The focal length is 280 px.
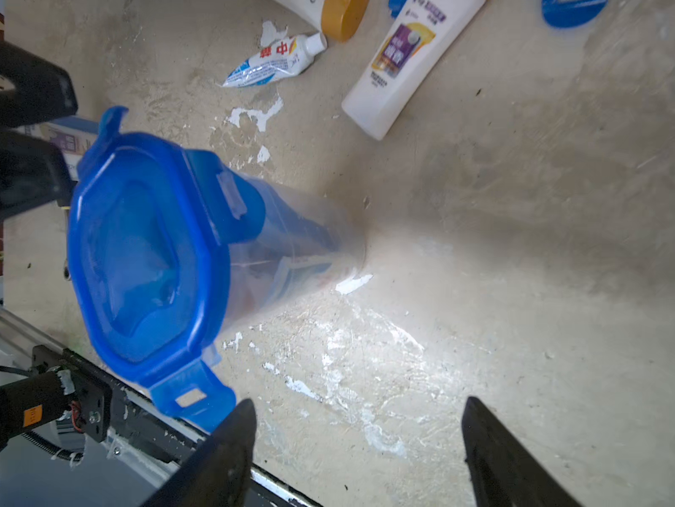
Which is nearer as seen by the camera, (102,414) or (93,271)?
(93,271)

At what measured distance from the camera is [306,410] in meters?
0.258

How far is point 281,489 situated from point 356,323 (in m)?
0.176

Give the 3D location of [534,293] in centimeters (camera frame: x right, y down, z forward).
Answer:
(12.5, 2.4, 17.2)

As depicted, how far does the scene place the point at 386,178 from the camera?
21.4 centimetres

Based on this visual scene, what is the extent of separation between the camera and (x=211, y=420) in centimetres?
11.0

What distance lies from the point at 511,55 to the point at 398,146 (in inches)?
3.36

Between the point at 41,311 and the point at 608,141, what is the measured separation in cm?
72.4

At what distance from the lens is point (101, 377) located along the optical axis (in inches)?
16.21

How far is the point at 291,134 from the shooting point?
9.91 inches

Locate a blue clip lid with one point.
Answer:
(142,263)

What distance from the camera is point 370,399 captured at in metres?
0.228

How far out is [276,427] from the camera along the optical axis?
0.902 feet

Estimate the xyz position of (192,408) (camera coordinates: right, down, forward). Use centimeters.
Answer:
(-5.3, 5.3, 10.8)

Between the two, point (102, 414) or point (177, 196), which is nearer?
point (177, 196)

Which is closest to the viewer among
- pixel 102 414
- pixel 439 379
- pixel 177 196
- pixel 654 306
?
pixel 177 196

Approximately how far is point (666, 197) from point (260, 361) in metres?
0.312

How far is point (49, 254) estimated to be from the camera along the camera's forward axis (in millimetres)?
466
